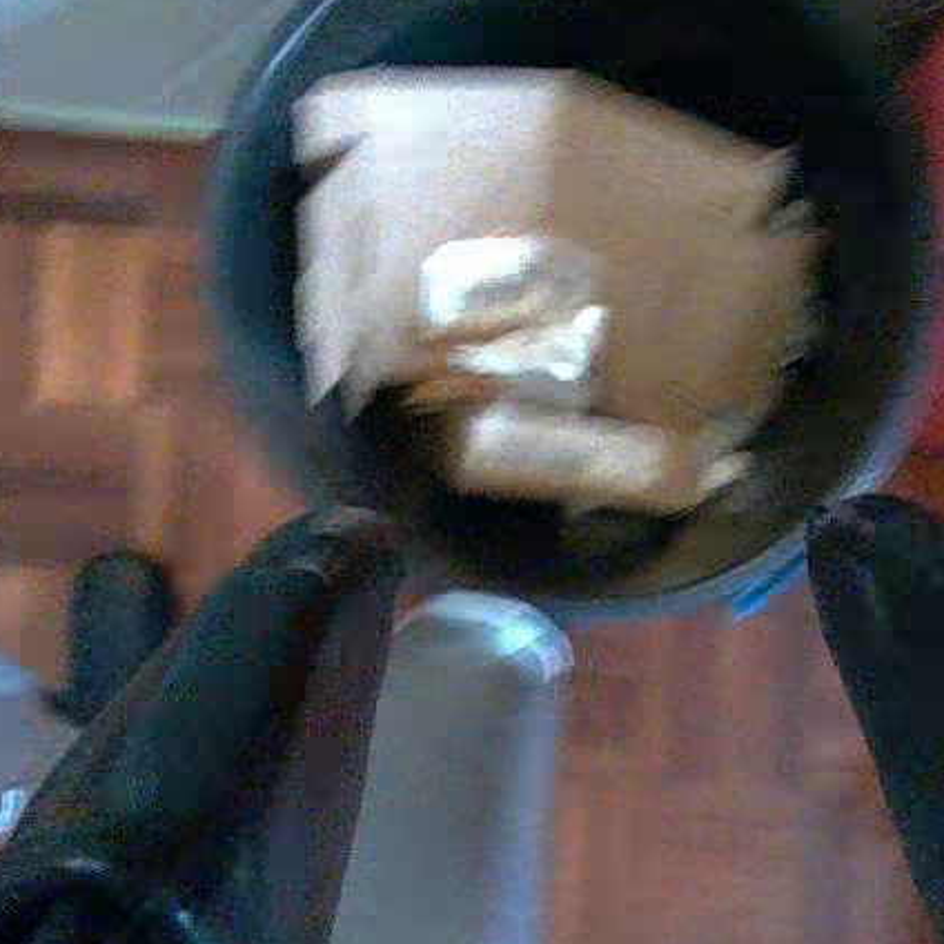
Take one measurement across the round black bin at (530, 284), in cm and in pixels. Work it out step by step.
Physical span ≈ 28.8 cm
Endpoints: (214, 284), (929, 284)
Apparent span = 929 − 214 = 715 px
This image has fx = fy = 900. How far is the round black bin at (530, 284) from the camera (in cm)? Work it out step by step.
Depth = focal length × physical span ÷ apparent span = 900 × 28.8 ÷ 715 = 36.3 cm
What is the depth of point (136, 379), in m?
0.651
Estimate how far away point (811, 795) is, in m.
0.634
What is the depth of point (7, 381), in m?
0.657
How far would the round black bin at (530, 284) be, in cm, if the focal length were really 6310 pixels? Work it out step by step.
Depth = focal length × physical span ÷ apparent span = 6310 × 28.8 ÷ 715 = 254.2 cm
